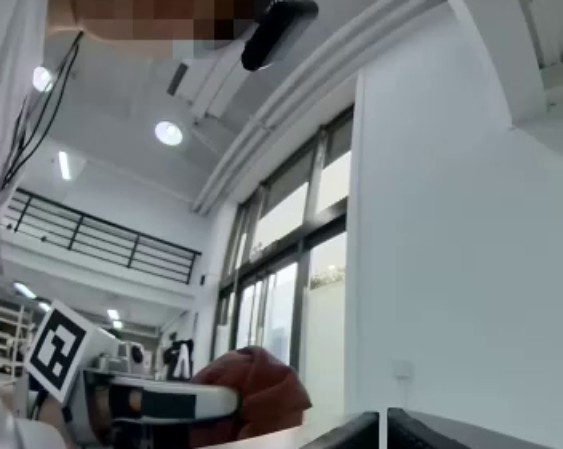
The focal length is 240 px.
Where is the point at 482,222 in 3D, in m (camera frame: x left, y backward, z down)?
(-0.842, -0.816, -0.059)

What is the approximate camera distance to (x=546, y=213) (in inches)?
22.97

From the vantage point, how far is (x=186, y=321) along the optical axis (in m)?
4.828

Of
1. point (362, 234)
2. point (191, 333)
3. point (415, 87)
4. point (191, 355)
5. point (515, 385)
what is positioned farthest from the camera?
point (191, 333)

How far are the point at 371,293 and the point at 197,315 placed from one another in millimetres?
3937

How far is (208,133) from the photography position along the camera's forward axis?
5035 mm

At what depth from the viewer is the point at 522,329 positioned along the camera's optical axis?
48.8 centimetres

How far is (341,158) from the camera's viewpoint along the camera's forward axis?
115.97 inches

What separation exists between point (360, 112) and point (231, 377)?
8.327ft

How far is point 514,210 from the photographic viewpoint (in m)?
0.710

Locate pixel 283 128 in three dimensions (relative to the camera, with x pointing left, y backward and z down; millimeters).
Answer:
(19, -4145, -1560)

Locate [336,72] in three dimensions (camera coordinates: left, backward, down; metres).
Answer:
(-0.586, -3.196, -2.094)

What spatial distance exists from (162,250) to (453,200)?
18.003 feet

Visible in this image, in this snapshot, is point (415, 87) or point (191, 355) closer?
point (415, 87)

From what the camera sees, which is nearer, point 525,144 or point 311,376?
point 525,144

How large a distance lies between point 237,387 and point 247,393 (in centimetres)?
1.0

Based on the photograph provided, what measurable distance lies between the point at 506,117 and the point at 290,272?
2.365 meters

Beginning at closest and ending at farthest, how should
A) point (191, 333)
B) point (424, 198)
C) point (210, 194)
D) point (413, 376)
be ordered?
point (413, 376) < point (424, 198) < point (191, 333) < point (210, 194)

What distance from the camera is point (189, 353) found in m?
3.777

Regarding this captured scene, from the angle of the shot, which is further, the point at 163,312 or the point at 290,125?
the point at 163,312

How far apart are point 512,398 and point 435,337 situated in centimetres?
40.1

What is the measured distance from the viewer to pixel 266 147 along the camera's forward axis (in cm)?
451.3

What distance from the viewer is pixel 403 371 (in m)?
0.819
